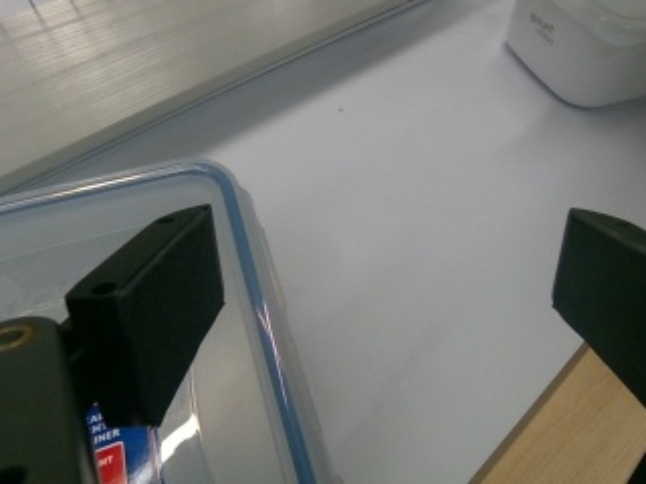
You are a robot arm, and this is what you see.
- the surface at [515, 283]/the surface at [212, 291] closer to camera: the surface at [212, 291]
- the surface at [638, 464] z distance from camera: 7.1 inches
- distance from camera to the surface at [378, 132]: 10.9 inches
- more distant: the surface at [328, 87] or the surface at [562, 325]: the surface at [328, 87]
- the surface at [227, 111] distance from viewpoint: 11.4 inches
